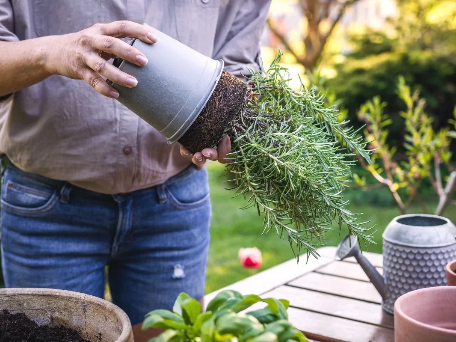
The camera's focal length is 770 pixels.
The distance of the metal watering can at (407, 255) from the blue denim jeans at (108, 238) is about 0.56 m.
The distance between the camera and the metal watering can at (407, 255) comes out to 1.34 m.
